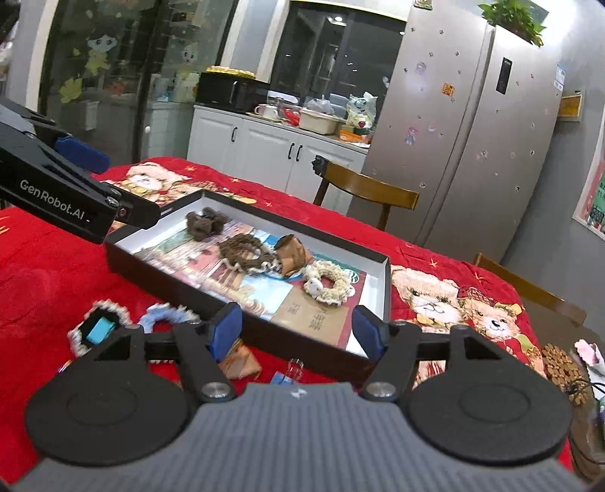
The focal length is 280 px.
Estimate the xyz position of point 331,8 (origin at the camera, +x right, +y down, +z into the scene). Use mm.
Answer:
(265, -1901, 1723)

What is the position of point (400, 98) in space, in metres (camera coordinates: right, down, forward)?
(0.486, -0.680, 1.173)

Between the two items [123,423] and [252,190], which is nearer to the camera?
[123,423]

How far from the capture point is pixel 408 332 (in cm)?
8.5

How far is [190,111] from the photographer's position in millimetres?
2063

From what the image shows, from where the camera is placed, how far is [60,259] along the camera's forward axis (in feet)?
0.853

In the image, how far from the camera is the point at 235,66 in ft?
6.791

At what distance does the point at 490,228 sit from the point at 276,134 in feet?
4.722

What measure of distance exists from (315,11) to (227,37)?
0.787 meters

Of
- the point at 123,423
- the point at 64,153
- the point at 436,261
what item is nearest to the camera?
the point at 123,423

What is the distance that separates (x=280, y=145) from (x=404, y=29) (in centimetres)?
137.3

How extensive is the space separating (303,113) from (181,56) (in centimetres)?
104.7

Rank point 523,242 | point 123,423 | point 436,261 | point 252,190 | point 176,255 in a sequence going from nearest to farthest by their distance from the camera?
point 123,423
point 176,255
point 436,261
point 252,190
point 523,242

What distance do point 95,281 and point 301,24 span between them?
2.499 m

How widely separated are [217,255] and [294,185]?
158.2 centimetres

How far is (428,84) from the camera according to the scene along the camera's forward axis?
3.601 feet

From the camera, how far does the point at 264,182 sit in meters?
1.958

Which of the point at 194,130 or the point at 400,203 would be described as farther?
the point at 194,130

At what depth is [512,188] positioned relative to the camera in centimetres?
112.8

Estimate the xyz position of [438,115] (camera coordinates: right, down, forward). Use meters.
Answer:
(0.666, -0.600, 1.143)

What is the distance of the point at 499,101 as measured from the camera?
3.271 ft

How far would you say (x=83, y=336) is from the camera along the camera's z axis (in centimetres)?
17.7

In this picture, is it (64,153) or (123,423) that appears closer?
(123,423)
